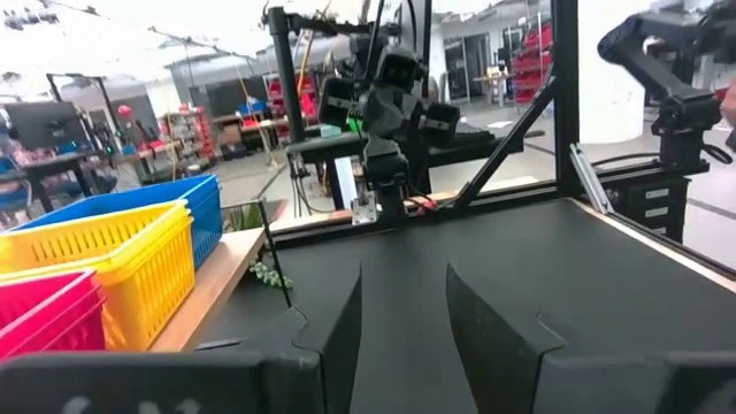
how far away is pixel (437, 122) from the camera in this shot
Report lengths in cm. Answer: Roughly 52.3 centimetres
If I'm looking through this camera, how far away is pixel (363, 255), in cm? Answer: Roughly 66.1 centimetres
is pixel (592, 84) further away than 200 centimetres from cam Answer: Yes
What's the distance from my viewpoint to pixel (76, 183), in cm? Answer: Roughly 396.2 centimetres
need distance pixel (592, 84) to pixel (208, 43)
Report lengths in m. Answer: Roughly 4.450 metres
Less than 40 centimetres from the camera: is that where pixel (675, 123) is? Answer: No
